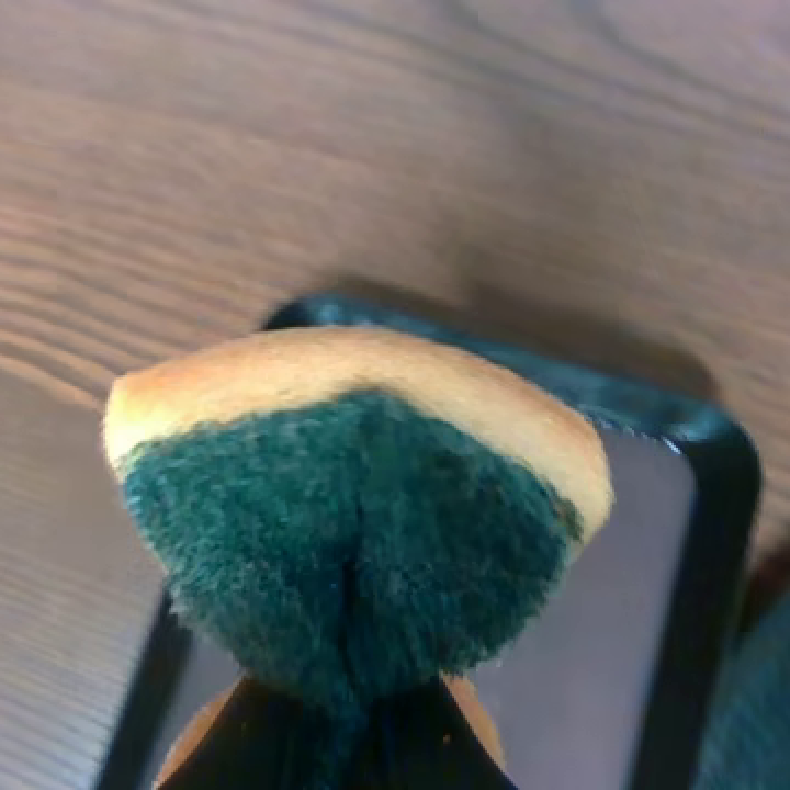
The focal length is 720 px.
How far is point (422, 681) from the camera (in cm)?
7.2
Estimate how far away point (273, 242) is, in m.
0.32
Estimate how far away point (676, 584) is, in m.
0.27
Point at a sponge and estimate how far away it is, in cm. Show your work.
Pixel: (365, 481)
Edges: (181, 616), (496, 366)
Apparent span = sqrt((496 - 181)**2 + (616 - 366)**2) = 402 px
True span ~ 4.4 cm
Distance from the camera = focal length * true span / apparent span = 720 * 4.4 / 402 = 7.9 cm
